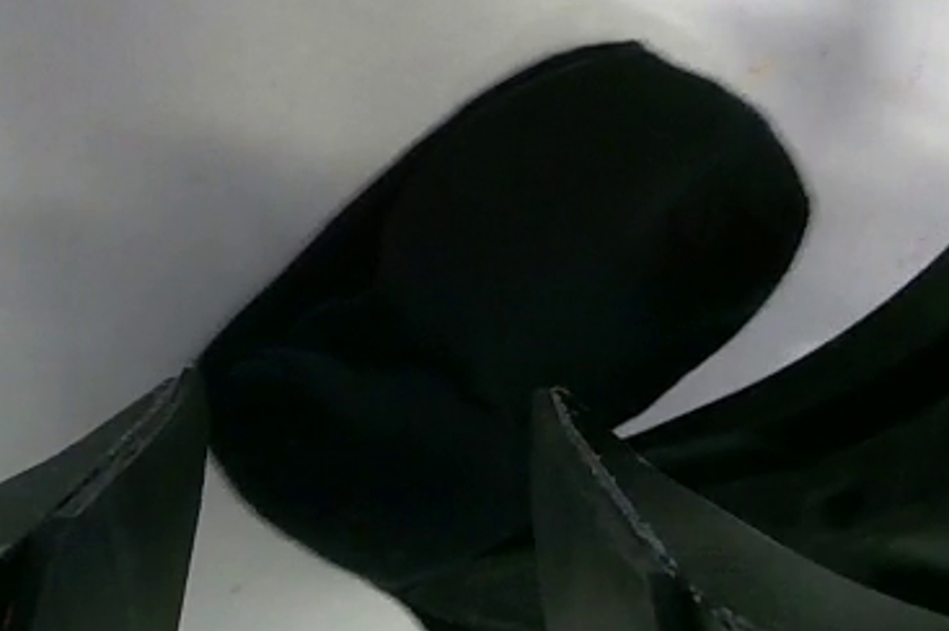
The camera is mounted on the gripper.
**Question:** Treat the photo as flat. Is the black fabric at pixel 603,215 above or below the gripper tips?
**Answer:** above

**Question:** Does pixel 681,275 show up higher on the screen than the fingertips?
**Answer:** yes

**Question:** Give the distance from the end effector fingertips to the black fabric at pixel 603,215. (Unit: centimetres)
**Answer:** 7.6cm

